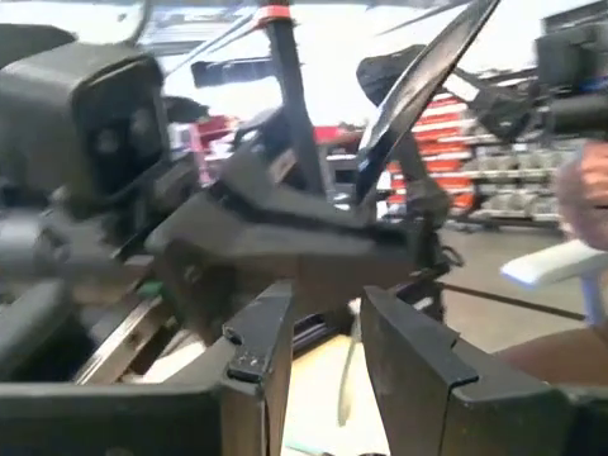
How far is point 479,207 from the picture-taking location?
3.342 meters

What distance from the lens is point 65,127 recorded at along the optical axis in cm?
13.7

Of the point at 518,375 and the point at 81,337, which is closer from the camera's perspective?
the point at 518,375

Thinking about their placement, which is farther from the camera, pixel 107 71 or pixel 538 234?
pixel 538 234

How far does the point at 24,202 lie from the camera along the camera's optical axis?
0.198m

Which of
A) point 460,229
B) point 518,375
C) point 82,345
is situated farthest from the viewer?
point 460,229

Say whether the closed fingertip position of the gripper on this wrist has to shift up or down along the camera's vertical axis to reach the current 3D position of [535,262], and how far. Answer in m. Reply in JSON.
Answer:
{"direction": "down", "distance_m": 0.047}

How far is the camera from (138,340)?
0.137 meters

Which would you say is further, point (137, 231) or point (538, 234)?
point (538, 234)

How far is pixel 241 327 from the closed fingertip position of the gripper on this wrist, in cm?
3.9

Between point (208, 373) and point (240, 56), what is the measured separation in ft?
16.409

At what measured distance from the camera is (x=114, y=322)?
0.139 m

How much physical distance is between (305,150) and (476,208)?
3.138 meters

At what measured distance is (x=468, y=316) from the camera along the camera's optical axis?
2.192 m

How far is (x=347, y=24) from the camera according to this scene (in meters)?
4.286

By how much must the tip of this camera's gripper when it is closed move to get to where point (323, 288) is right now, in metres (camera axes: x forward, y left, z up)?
(0.030, 0.002, 0.000)

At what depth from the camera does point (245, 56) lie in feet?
15.101

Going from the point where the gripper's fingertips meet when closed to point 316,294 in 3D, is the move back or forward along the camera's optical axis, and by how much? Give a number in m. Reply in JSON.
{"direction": "forward", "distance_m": 0.031}

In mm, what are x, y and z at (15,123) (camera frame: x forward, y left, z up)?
(144, 103, 37)

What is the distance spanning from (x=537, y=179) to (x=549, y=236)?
0.428m

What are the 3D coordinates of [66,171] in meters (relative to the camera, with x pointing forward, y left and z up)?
(0.148, 0.087, 0.021)

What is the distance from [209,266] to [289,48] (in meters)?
0.460

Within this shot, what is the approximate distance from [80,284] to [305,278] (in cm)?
9.4

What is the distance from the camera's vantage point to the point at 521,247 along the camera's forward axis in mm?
2936

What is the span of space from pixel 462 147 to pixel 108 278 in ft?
11.823

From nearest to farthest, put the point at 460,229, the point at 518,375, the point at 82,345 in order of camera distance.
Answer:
the point at 518,375 → the point at 82,345 → the point at 460,229

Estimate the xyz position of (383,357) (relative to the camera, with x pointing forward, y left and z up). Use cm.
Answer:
(9.1, -1.7, -2.9)
